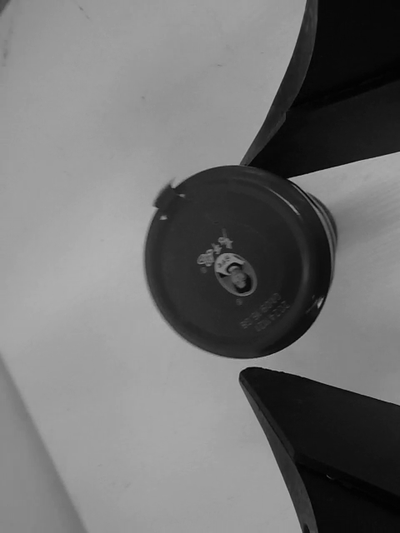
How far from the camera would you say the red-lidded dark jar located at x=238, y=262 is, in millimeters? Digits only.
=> 106
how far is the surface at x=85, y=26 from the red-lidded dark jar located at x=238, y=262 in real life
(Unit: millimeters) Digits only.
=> 275
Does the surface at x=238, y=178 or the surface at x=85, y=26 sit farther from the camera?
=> surface at x=85, y=26
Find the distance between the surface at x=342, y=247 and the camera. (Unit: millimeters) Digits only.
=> 217
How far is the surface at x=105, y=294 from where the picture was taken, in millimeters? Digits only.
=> 300
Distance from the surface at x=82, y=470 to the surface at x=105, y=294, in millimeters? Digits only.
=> 202
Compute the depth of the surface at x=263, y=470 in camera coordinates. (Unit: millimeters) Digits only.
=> 263
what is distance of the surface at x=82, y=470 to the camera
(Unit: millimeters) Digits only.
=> 348
